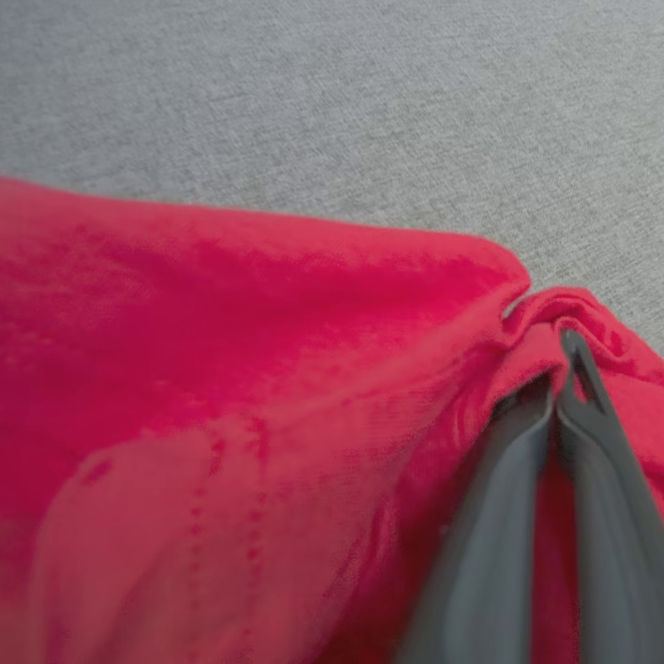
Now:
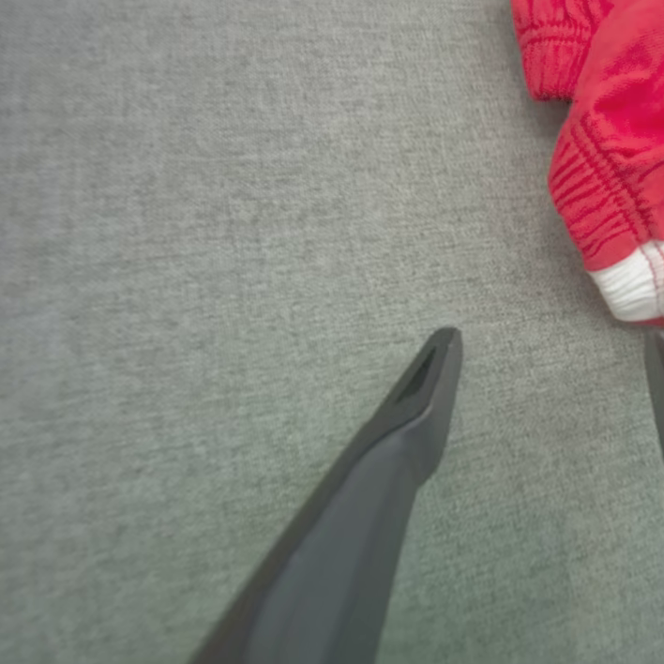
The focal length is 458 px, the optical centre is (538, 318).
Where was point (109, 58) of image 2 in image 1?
out of view
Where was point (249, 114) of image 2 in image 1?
out of view
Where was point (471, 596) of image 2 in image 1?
out of view
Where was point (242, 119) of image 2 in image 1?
out of view
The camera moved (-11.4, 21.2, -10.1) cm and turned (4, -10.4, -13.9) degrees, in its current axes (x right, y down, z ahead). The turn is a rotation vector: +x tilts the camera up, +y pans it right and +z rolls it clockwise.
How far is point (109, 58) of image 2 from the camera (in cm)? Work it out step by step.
In image 1: out of view, so can't triangulate
Estimated depth ≈ 11.3 cm
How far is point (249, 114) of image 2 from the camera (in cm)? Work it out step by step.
In image 1: out of view, so can't triangulate
Estimated depth ≈ 11.7 cm
